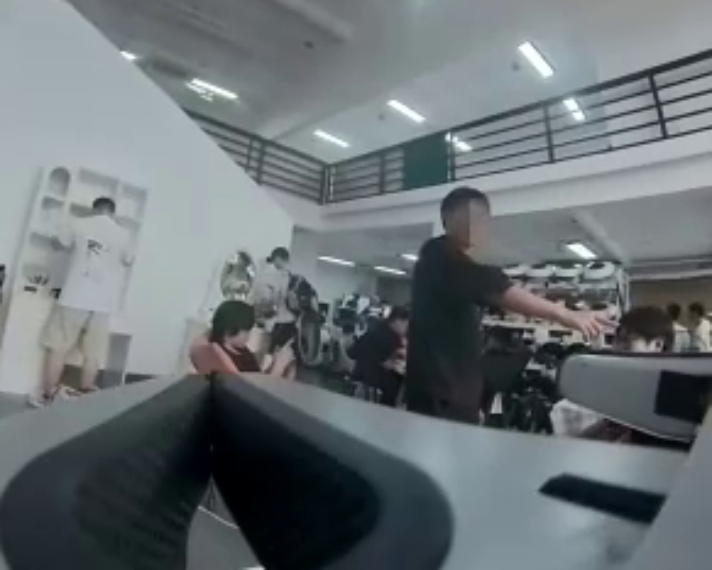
depth of the spot at (13, 262)
=> 221 cm
How far from the spot at (18, 140) is the spot at (130, 201)?
=> 121 cm
I need to know: is the spot at (57, 348) nearer the camera than the spot at (223, 260) is? Answer yes or no.
=> Yes
depth from camera for the spot at (18, 140)
=> 209 cm
What's the distance between the spot at (57, 348) and the spot at (223, 260)?
=> 190 cm
Who's closer to the camera, the spot at (549, 231) or the spot at (172, 214)?
=> The spot at (172, 214)
Estimate how far from the lens the spot at (130, 201) is.
=> 287 cm
